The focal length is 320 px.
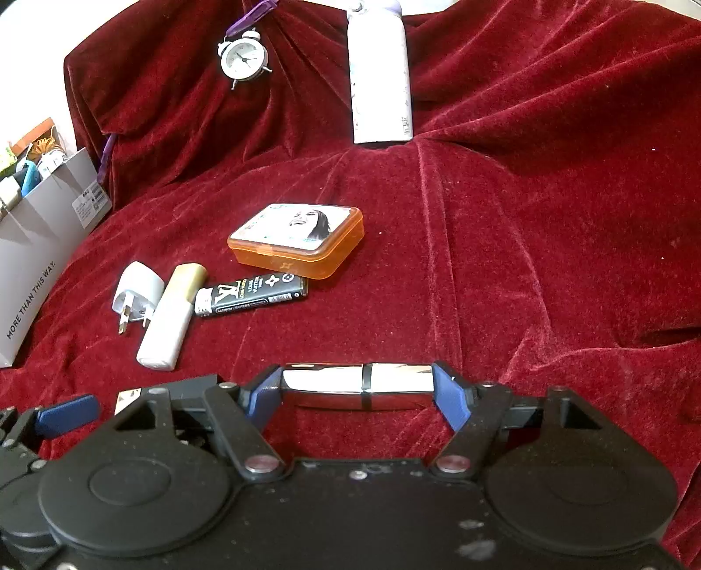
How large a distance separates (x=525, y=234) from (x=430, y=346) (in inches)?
4.16

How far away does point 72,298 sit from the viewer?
248mm

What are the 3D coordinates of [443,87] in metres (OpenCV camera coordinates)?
(0.089, -0.206, 0.290)

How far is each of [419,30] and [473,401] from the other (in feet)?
1.173

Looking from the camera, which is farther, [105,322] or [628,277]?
[105,322]

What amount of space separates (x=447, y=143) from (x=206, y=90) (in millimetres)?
272

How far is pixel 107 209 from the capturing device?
400mm

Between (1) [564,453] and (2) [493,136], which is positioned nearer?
(1) [564,453]

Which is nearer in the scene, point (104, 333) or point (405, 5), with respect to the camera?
point (104, 333)

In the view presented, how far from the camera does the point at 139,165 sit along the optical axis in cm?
34.3

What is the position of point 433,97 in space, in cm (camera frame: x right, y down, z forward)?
(8.0, -19.9, 30.2)

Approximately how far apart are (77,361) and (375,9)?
0.431 metres

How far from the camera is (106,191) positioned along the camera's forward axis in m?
0.394

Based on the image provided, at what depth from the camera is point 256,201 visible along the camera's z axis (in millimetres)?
282

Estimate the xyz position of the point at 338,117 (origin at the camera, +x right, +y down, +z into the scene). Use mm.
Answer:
(-22, -190, 339)

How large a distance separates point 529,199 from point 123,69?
0.450m

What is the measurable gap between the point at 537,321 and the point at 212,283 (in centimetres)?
21.0

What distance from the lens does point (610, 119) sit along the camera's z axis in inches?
5.41

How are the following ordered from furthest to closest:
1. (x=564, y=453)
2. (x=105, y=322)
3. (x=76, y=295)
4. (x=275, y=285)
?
1. (x=76, y=295)
2. (x=105, y=322)
3. (x=275, y=285)
4. (x=564, y=453)

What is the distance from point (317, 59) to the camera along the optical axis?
0.301 metres

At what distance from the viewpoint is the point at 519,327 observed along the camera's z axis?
14.7 cm

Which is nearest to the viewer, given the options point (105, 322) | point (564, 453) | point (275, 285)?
point (564, 453)

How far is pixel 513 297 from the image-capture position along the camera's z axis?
0.533 feet
